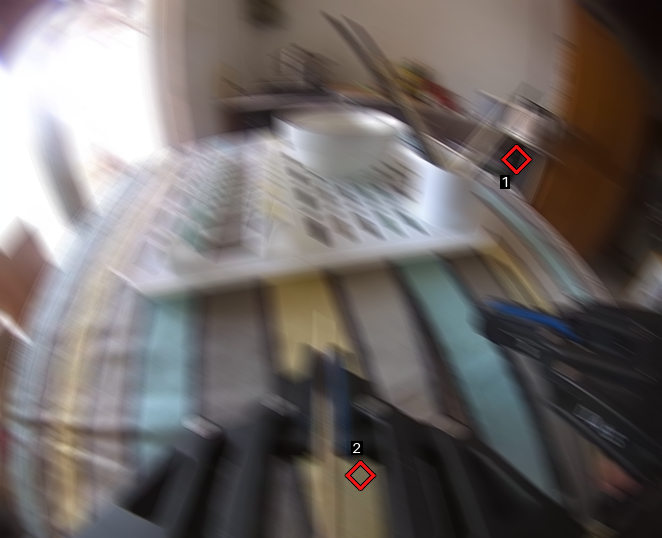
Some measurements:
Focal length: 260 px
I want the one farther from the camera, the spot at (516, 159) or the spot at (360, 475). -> spot at (516, 159)
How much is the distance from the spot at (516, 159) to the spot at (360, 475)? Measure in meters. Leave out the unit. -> 1.762
